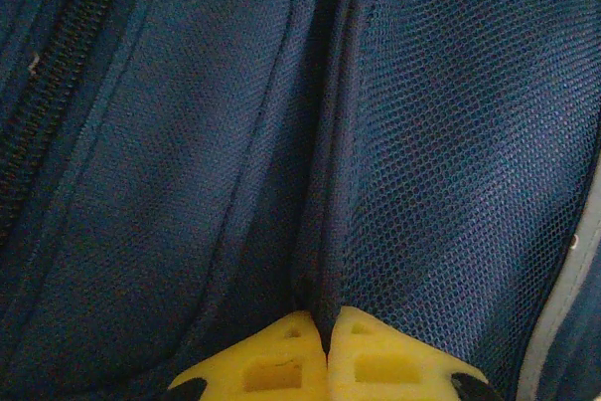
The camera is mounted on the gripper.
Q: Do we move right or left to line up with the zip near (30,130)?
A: Left
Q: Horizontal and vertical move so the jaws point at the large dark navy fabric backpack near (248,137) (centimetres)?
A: Left: 1.9 centimeters; up: 4.3 centimeters
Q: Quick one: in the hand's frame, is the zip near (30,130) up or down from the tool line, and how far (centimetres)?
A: Up: 4.8 centimeters
